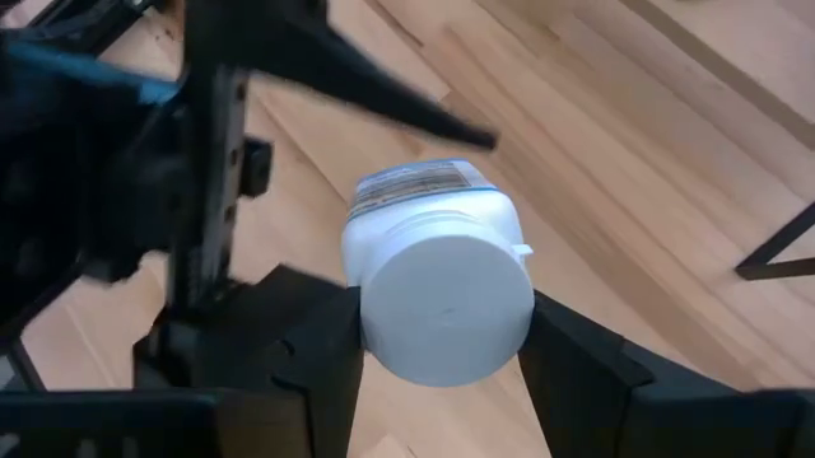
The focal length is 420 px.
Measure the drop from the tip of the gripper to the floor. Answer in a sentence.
The fingertips are 22.7 cm off the floor.

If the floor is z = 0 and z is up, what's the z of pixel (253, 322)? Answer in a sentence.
Measured up from the floor, pixel (253, 322) is at 21.0 cm.

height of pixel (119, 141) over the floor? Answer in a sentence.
Pixel (119, 141) is 24.8 cm above the floor.

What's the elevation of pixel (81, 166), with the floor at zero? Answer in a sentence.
Relative to the floor, the height of pixel (81, 166) is 25.2 cm.

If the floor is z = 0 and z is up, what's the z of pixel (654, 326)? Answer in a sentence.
Pixel (654, 326) is 0.0 cm above the floor.

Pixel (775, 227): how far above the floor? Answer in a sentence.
Pixel (775, 227) is 0.0 cm above the floor.

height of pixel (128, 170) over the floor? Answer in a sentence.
Measured up from the floor, pixel (128, 170) is at 24.3 cm.

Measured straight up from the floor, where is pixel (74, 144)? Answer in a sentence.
Measured up from the floor, pixel (74, 144) is at 25.5 cm.

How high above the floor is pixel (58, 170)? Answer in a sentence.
Pixel (58, 170) is 25.6 cm above the floor.

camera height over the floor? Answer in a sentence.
The lens's height over the floor is 33.8 cm.

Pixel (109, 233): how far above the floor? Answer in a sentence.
Relative to the floor, the height of pixel (109, 233) is 23.8 cm.

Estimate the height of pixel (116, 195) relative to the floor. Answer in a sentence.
Pixel (116, 195) is 24.2 cm above the floor.

